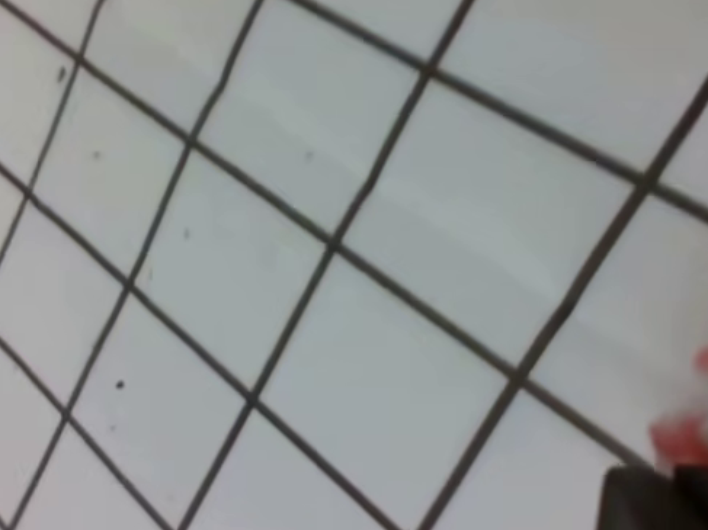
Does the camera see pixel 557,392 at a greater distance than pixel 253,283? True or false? false
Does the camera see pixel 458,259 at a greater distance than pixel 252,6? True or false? false
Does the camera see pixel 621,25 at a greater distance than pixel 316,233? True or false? false
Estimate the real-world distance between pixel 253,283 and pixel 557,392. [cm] approx. 7.0 cm
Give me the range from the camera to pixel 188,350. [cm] approx. 20.0 cm
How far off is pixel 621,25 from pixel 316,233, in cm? approx. 6.9 cm
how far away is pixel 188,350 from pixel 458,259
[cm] approx. 6.9 cm
